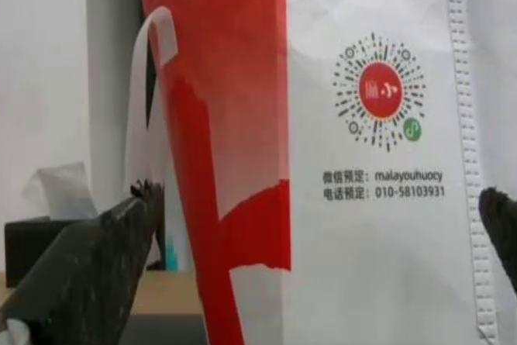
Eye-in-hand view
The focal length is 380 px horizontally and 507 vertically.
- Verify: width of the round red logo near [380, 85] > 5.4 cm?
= No
